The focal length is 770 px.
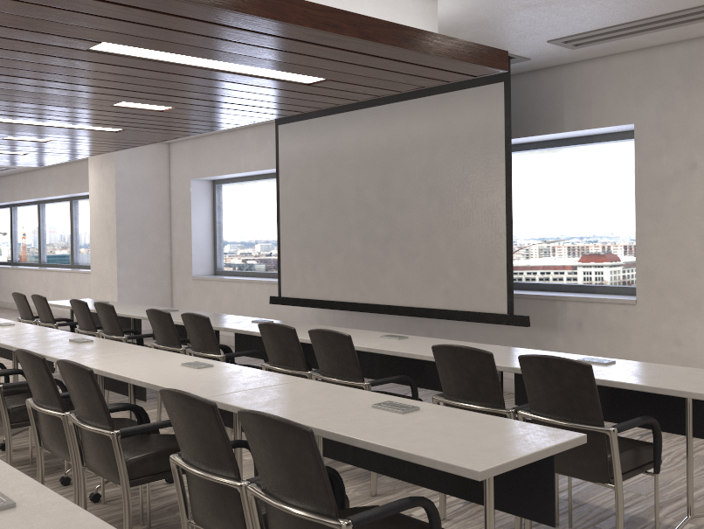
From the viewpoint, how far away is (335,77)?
4832 mm

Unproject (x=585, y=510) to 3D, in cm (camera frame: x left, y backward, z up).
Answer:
(-124, -410, -130)

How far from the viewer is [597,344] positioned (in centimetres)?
650

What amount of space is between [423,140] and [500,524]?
3952mm

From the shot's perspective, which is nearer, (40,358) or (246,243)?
(40,358)

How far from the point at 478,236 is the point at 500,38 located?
1.70m

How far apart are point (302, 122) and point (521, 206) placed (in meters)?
2.52

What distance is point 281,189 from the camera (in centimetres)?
867

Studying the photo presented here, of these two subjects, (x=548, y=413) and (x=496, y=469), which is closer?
(x=496, y=469)

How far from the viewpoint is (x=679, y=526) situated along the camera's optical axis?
11.6 ft

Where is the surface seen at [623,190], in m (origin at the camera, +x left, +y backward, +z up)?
(-2.38, -6.72, 0.65)

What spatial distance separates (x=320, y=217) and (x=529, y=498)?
18.5ft

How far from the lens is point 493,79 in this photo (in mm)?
6422

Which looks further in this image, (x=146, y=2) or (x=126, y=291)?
(x=126, y=291)

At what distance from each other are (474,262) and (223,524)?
4244 millimetres

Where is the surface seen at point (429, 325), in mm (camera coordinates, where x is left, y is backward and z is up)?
(-793, -7932, -625)

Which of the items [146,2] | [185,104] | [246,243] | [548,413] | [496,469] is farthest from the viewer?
[246,243]

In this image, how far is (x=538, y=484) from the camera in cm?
276

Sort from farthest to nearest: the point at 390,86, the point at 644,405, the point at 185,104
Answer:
1. the point at 185,104
2. the point at 390,86
3. the point at 644,405

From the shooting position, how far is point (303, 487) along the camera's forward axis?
7.70 ft

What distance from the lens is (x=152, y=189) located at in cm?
1163

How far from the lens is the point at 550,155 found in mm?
7256

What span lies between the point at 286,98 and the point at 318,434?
3.30 m
